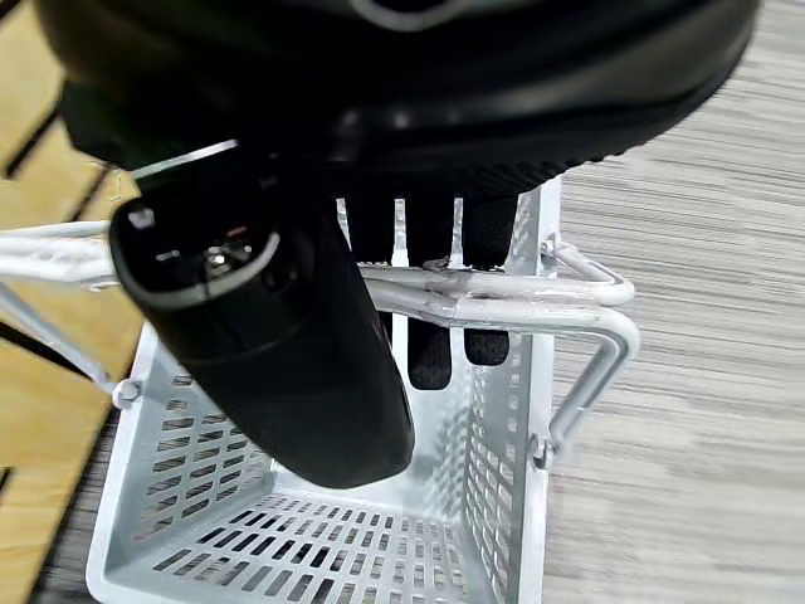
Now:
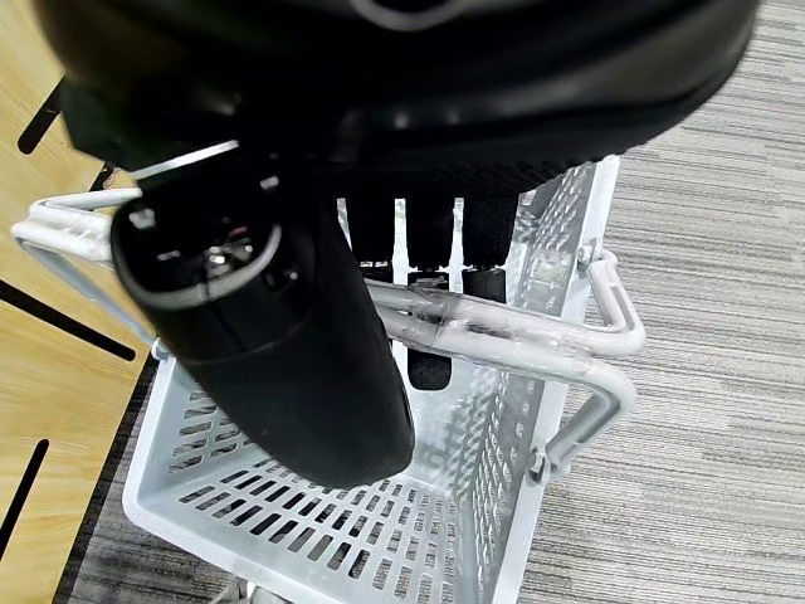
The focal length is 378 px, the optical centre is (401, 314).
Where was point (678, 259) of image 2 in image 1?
[645, 283]
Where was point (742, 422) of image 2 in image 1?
[705, 440]
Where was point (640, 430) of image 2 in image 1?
[609, 449]
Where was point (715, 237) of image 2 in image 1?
[680, 262]
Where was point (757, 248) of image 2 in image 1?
[720, 273]
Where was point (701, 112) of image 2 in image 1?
[669, 143]
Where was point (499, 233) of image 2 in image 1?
on the gripper
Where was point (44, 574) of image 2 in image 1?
out of view
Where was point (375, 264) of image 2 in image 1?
on the gripper
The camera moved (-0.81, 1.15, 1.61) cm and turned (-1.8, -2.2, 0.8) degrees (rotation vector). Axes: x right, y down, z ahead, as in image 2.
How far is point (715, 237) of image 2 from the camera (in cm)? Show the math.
In image 1: (680, 262)
Lens distortion: small
Corrected for the turn = (680, 262) rotated by (1.8, 2.2, -0.8) degrees = (704, 244)
Parallax in x = 704 − 715 = -11 px
Pixels from centre = 704 − 401 = 303 px
Depth = (focal length × move right − pixels from centre × move ahead) ÷ parallax = (378 × (-0.81) − 303 × 1.61) ÷ (-11) = (-306.18 − 487.83) ÷ (-11) = -794.01 ÷ (-11) = 72.2 cm
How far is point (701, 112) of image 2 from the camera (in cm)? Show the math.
In image 1: (669, 143)
Lens distortion: small
Corrected for the turn = (669, 143) rotated by (1.8, 2.2, -0.8) degrees = (693, 119)
Parallax in x = 693 − 701 = -8 px, too small to triangulate
Depth by eye ≈ 87.6 cm
